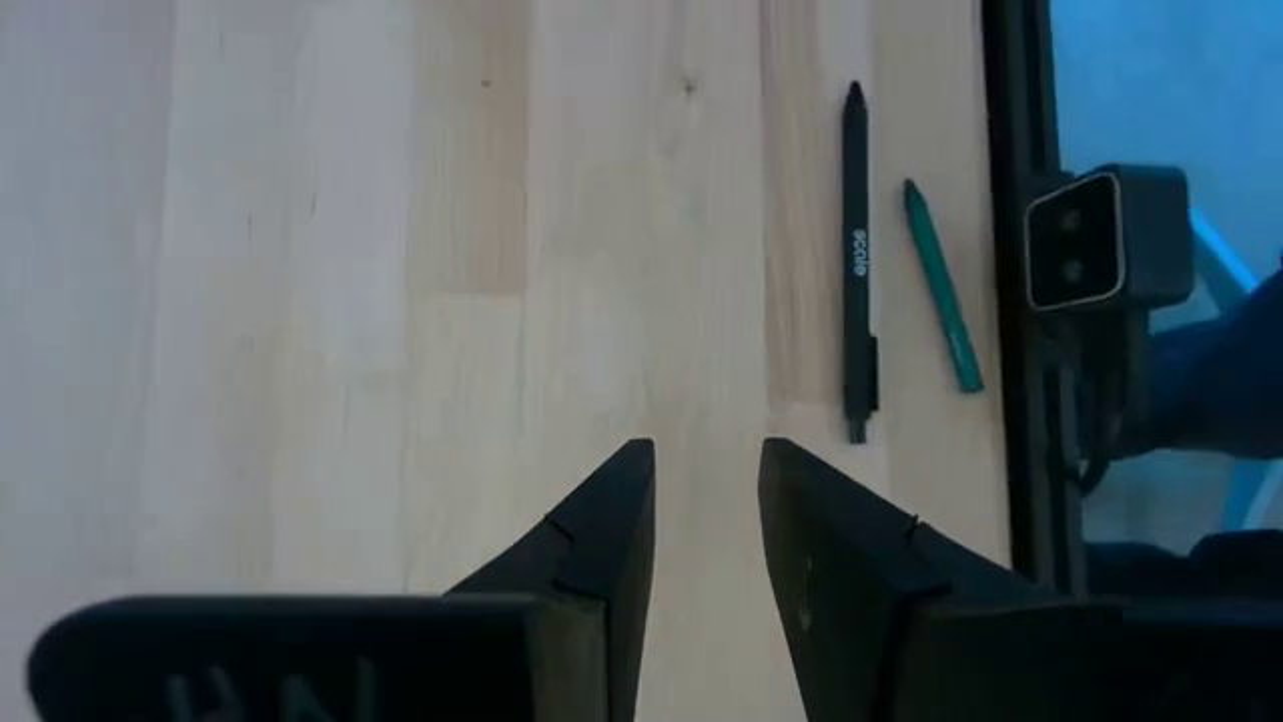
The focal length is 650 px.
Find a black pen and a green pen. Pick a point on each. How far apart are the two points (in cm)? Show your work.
Black pen: pixel (857, 337), depth ≈ 25.3 cm
Green pen: pixel (915, 203), depth ≈ 26.1 cm
Difference across the image ≈ 6.1 cm
Depth difference = 26.1 - 25.3 = 0.8 cm
Distance = √(difference across the image² + depth difference²) = √(6.1² + 0.8²) = 6.2 cm
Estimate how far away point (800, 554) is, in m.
0.083
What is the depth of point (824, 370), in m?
0.257
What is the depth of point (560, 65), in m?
0.265
